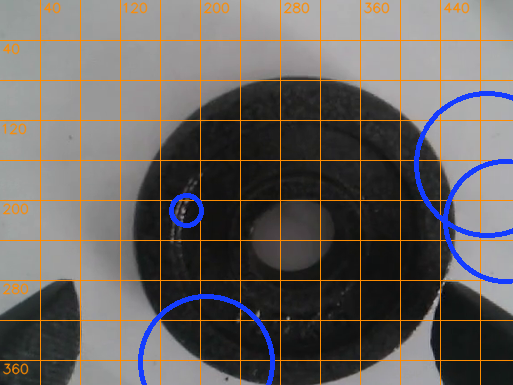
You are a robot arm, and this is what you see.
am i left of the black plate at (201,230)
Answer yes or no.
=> No
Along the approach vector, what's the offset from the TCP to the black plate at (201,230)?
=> 7 millimetres
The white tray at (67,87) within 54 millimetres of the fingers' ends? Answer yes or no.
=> No
